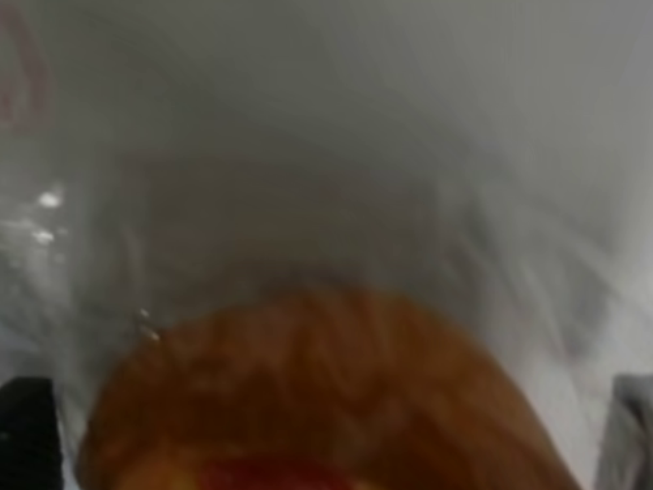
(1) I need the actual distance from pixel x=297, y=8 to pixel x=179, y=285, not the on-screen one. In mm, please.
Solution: ~43 mm
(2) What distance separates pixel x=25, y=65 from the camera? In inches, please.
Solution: ~3.6 in
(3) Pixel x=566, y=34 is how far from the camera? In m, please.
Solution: ~0.092 m
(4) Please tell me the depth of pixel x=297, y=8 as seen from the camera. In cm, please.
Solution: ~8.9 cm
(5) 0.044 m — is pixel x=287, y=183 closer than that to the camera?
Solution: no
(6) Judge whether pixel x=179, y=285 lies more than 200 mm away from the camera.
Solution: no
